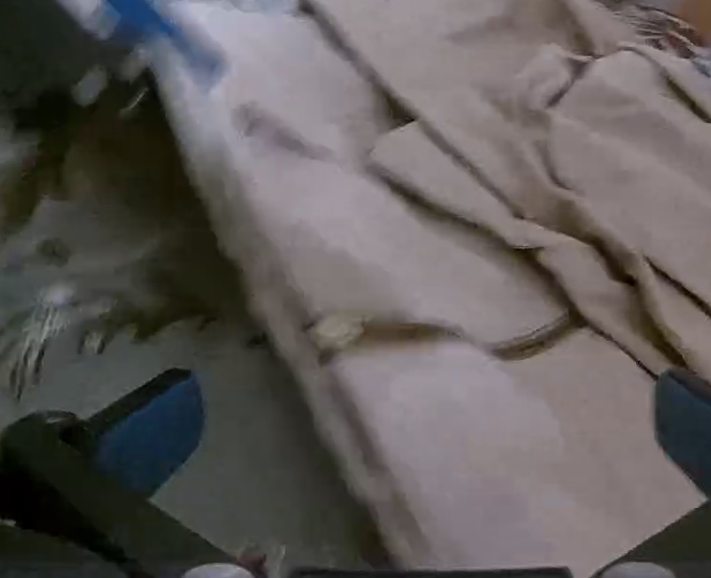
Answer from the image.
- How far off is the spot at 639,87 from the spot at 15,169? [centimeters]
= 34.5
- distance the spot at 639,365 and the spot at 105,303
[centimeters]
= 21.8
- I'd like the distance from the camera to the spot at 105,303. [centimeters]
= 22.6
